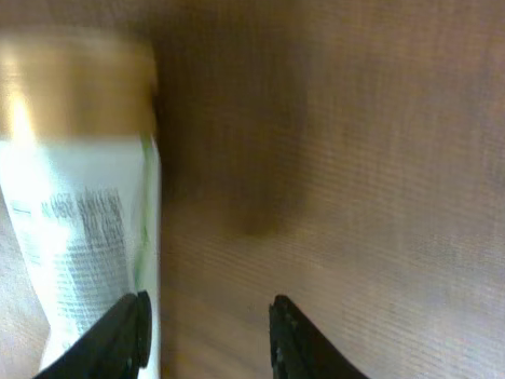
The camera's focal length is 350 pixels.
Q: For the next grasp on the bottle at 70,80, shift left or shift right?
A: left
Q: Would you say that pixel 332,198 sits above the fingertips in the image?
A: yes
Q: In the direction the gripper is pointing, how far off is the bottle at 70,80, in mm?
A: 25
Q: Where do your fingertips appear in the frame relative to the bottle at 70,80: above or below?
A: below
